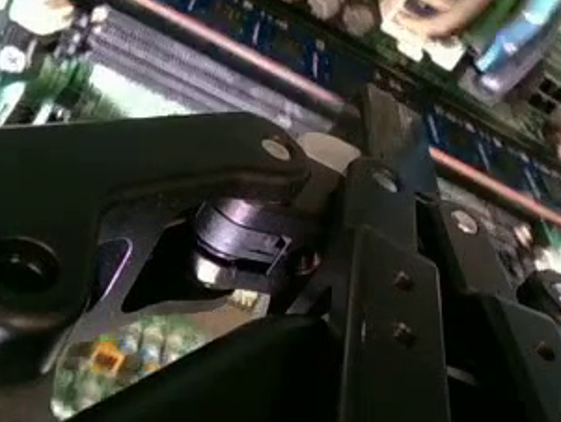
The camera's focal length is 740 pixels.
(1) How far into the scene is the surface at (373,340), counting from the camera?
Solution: 7.9 centimeters
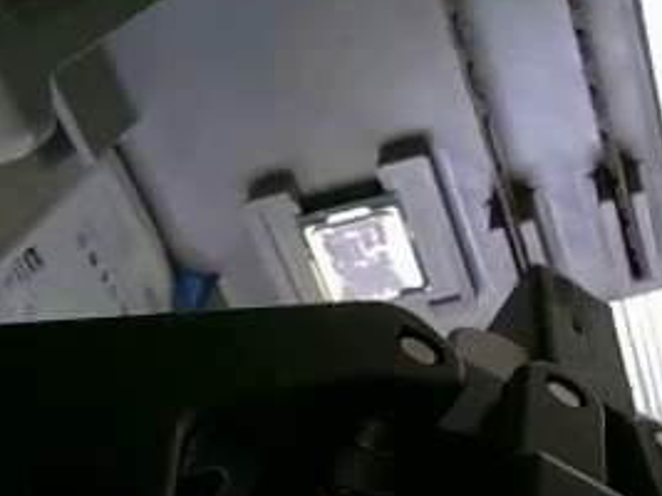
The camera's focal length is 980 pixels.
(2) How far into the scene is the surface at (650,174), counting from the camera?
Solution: 31.3 centimeters
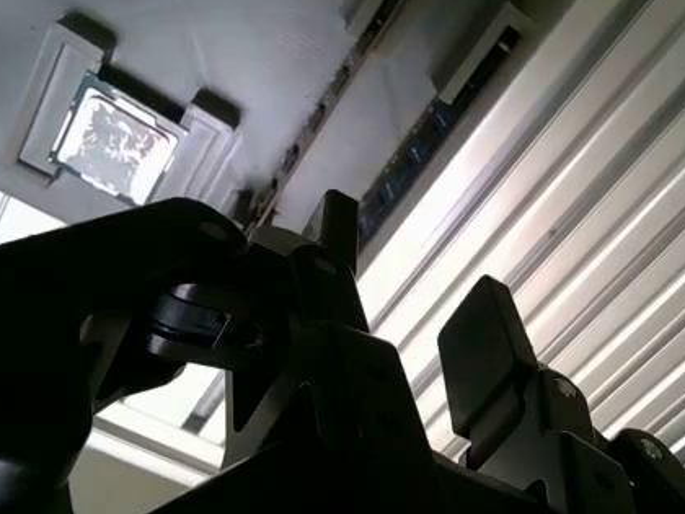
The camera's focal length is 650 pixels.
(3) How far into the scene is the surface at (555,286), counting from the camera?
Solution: 27.4 centimeters
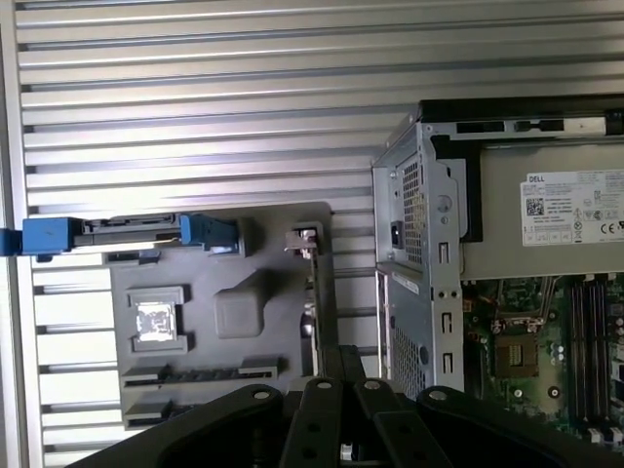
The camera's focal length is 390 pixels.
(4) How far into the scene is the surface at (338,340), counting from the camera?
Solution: 37.5 centimeters
